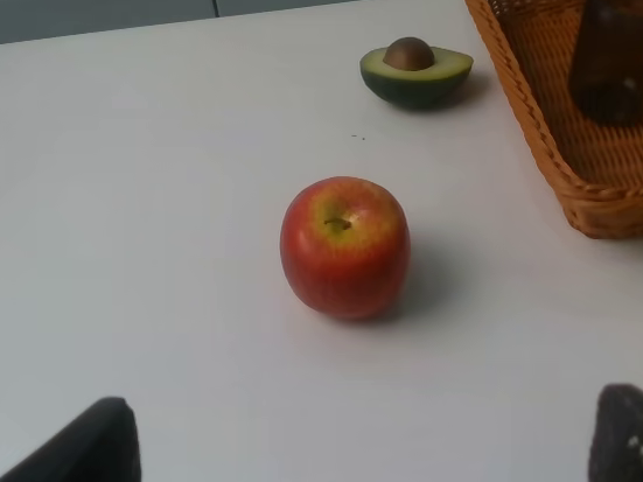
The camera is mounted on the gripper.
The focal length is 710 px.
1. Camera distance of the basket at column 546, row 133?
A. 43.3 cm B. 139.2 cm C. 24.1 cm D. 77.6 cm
A
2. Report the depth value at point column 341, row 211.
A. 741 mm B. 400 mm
B
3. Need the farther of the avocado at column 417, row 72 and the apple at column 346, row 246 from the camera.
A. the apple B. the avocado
B
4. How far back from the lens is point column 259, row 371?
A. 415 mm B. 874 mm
A
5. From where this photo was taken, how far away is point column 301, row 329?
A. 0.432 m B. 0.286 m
A
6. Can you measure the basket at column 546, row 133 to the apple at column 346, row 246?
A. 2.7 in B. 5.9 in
B
